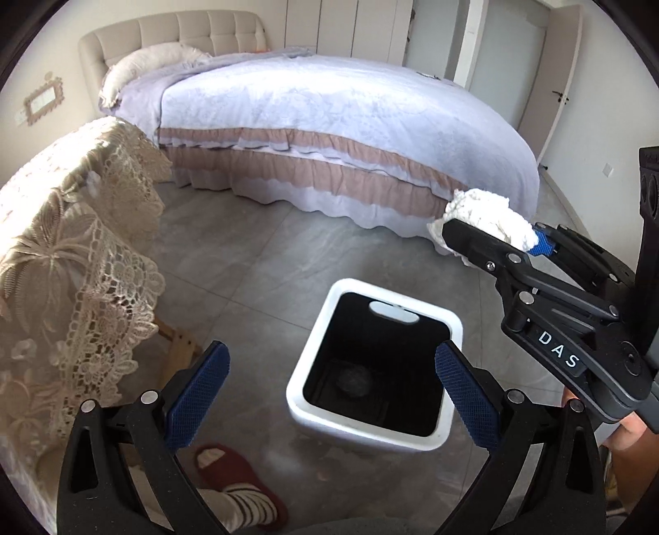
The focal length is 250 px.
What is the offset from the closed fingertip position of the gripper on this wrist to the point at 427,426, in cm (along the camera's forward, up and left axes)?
(13.1, -15.4, -12.2)

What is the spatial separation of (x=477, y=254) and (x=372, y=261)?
68.6 centimetres

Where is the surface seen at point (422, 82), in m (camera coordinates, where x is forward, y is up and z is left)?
(0.805, 0.840, -0.399)

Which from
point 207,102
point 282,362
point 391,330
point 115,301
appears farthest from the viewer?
point 207,102

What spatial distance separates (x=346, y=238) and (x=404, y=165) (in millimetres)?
317

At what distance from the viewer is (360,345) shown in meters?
0.479

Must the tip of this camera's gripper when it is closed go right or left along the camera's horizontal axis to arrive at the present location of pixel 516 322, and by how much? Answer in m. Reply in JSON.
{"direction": "right", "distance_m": 0.067}

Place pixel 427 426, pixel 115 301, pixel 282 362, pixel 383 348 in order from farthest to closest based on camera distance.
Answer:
1. pixel 282 362
2. pixel 383 348
3. pixel 427 426
4. pixel 115 301

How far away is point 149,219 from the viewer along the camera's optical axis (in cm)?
20.9

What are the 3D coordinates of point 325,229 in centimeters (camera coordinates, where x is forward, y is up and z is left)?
(86.2, 16.0, 1.9)

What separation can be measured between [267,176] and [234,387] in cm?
67.9

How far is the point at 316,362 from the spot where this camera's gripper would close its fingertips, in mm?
183

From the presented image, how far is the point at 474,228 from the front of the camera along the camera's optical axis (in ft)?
0.375

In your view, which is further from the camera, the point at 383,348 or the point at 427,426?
the point at 383,348

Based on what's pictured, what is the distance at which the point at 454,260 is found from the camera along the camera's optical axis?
827 millimetres

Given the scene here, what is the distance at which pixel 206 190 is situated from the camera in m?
0.980

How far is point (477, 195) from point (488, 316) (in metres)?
0.730

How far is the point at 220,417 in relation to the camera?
1.535ft

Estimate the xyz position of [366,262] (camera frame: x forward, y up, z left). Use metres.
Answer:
(0.784, 0.041, -0.111)

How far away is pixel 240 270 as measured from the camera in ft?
2.393

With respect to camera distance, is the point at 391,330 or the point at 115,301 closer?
the point at 115,301

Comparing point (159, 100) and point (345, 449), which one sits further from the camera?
point (159, 100)

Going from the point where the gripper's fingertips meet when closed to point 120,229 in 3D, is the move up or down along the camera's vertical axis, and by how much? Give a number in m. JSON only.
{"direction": "up", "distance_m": 0.077}

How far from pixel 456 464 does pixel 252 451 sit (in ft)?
1.570

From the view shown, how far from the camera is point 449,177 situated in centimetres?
59.4

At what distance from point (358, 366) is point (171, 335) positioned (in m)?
0.428

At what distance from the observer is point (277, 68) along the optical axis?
2.199ft
